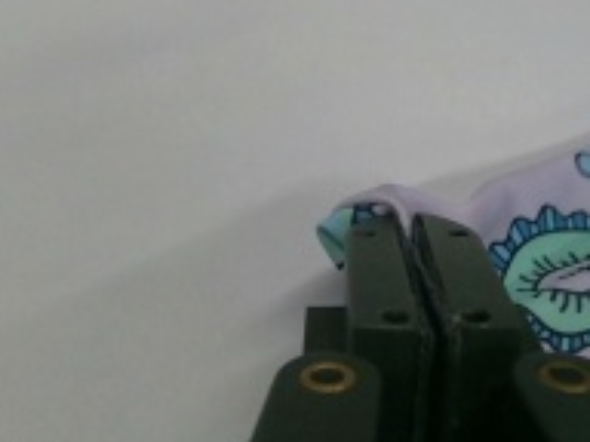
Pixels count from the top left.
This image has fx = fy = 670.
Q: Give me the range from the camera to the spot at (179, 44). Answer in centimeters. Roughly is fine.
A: 15 centimeters.
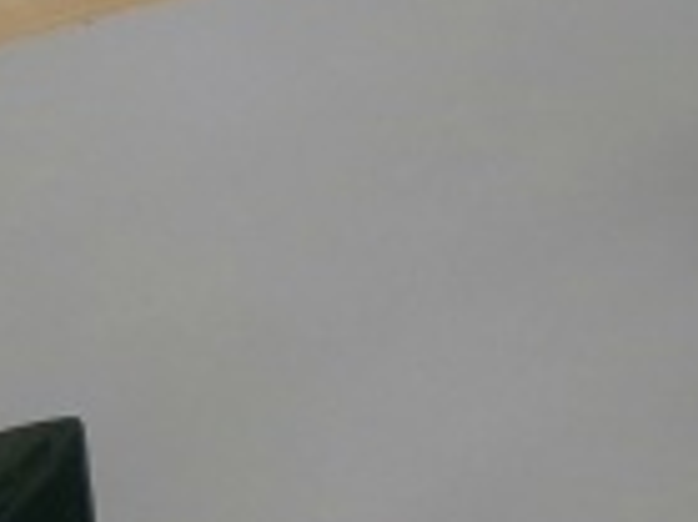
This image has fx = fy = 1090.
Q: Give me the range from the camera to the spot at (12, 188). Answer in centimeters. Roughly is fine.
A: 36 centimeters.
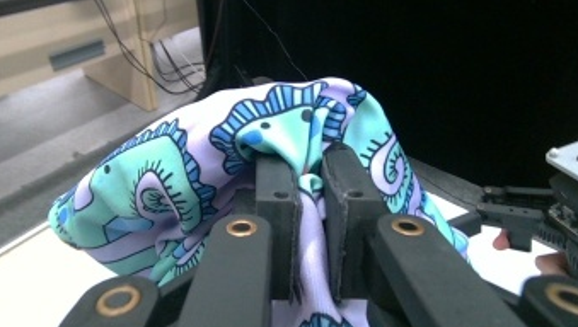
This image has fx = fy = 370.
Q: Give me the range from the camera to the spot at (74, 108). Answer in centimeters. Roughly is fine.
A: 169 centimeters.
